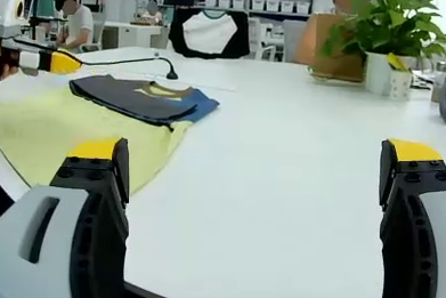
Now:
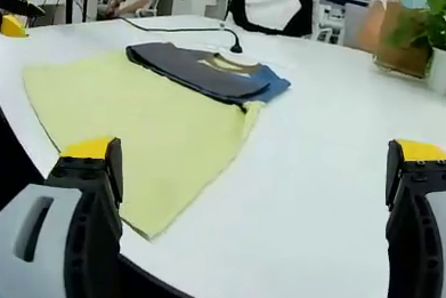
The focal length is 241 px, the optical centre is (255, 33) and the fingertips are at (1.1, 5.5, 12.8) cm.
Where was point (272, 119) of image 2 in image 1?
[199, 137]
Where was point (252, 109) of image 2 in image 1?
[178, 128]
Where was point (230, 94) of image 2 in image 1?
[160, 116]
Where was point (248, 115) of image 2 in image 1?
[173, 135]
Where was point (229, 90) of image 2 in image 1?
[159, 113]
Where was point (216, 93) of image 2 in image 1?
[147, 116]
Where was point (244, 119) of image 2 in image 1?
[170, 138]
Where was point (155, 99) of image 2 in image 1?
[95, 126]
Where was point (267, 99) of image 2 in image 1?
[195, 119]
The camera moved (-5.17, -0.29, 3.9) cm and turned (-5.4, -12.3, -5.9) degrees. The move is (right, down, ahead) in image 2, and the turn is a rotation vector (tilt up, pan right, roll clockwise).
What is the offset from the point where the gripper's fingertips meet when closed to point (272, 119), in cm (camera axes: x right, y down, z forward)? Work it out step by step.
Same point in image 1: (199, 137)
Lens distortion: too large to triangulate
Depth by eye ~ 33.7 cm
Right of the camera ~ 2.5 cm
Down from the camera ~ 12.6 cm
Offset = (right, down, depth) - fingertips = (2.5, 12.6, 33.7) - (1.1, 5.5, 12.8) = (1.4, 7.1, 20.9) cm
Between the fingers? no
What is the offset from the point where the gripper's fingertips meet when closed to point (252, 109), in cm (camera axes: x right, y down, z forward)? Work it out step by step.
Same point in image 1: (178, 128)
Lens distortion: too large to triangulate
Depth by eye ~ 33.4 cm
Right of the camera ~ -0.4 cm
Down from the camera ~ 10.8 cm
Offset = (right, down, depth) - fingertips = (-0.4, 10.8, 33.4) - (1.1, 5.5, 12.8) = (-1.5, 5.3, 20.6) cm
Between the fingers? no
